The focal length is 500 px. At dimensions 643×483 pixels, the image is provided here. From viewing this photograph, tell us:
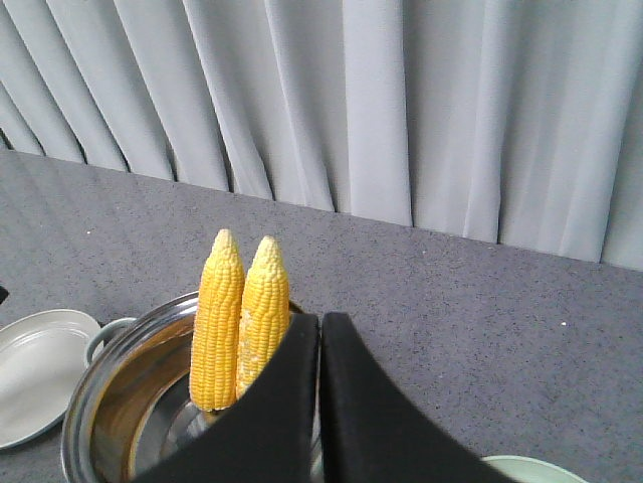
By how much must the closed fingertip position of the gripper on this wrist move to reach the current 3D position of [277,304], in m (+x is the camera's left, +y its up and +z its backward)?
(0.040, -0.042, -0.336)

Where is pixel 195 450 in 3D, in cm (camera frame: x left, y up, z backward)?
(1.6, -2.8, -6.4)

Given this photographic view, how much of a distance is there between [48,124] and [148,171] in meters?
0.24

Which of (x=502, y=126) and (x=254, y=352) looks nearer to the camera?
(x=254, y=352)

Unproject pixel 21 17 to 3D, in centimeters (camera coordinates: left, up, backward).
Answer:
(49.9, 34.9, -83.1)

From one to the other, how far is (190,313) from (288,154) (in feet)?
1.18

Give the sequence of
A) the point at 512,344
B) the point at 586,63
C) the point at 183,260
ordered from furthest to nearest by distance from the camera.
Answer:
the point at 183,260 → the point at 512,344 → the point at 586,63

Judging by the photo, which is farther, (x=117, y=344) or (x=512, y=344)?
(x=512, y=344)

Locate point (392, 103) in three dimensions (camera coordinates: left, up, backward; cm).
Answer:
(-9.1, 15.7, -63.2)

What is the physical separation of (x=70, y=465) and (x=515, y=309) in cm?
50.8

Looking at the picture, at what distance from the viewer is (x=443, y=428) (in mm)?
523

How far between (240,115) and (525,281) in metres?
0.48

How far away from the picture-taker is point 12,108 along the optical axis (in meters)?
1.06

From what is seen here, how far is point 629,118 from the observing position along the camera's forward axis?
1.741 feet

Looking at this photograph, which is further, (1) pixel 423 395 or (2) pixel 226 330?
(1) pixel 423 395

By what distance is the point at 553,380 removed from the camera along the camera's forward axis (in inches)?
21.50

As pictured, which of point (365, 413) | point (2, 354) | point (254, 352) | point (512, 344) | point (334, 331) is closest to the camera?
point (365, 413)

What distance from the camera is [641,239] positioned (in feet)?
2.06

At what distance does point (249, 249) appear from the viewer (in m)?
0.79

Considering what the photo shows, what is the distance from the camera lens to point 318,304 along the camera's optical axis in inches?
26.69

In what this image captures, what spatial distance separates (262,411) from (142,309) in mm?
693

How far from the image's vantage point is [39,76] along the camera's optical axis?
94.8 centimetres

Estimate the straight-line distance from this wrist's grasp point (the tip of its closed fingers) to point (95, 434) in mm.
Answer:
403

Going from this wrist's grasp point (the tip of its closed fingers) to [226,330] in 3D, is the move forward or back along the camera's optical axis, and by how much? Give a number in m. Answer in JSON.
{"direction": "forward", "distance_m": 0.361}

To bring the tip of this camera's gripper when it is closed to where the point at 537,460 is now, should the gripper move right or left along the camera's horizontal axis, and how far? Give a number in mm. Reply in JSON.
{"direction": "right", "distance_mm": 195}

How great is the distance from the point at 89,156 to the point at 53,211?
0.15 m

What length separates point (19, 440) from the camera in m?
0.55
